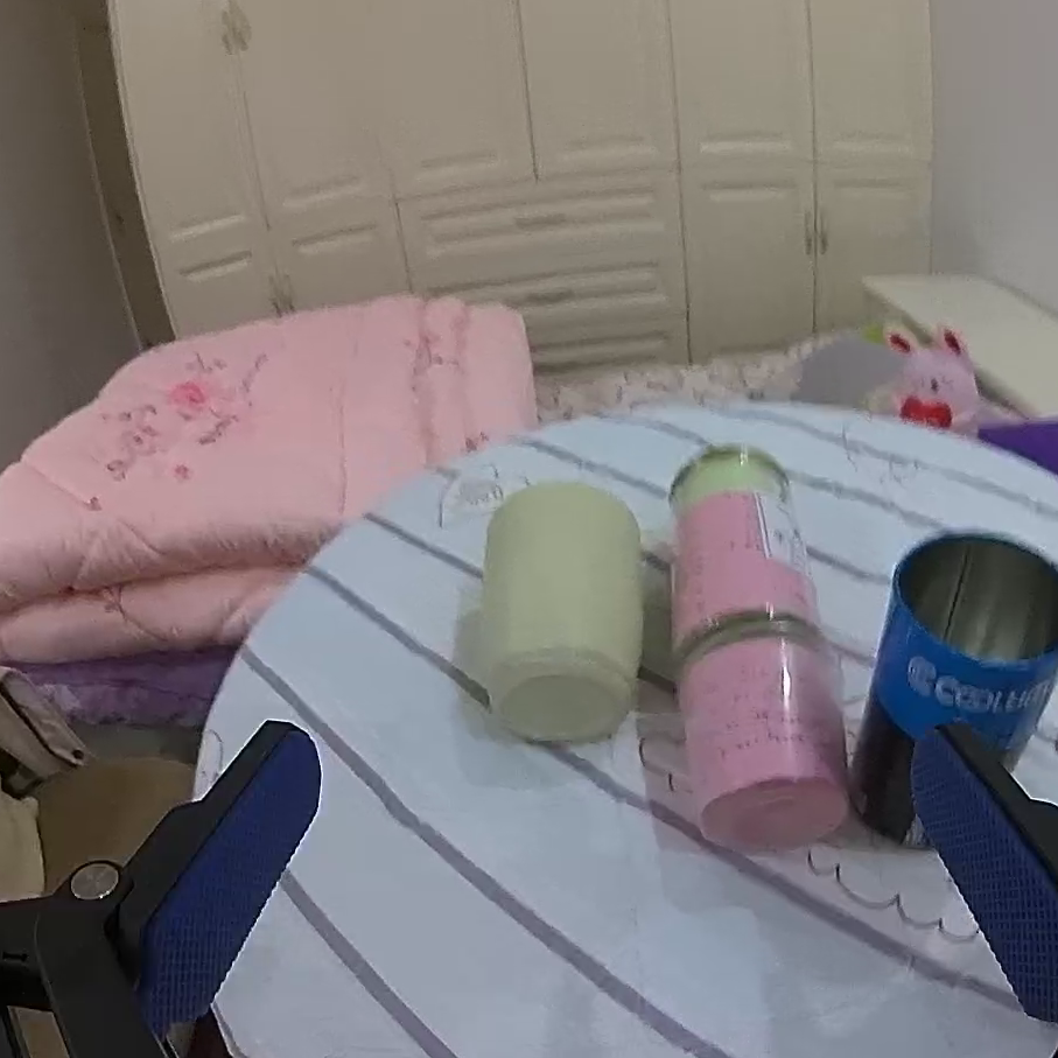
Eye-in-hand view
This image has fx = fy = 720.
- Tell me the actual length of the pale green cup. I need it in centimetres. Answer in a sentence.
- The overall length of the pale green cup works out to 12.2 centimetres.
- Width of the pale green cup greater than 4 centimetres?
- Yes
- which is nearer, the pale green cup or the pink quilt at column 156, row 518
Answer in a sentence.
- Comparing the pale green cup with the pink quilt, the nearer to the camera is the pale green cup.
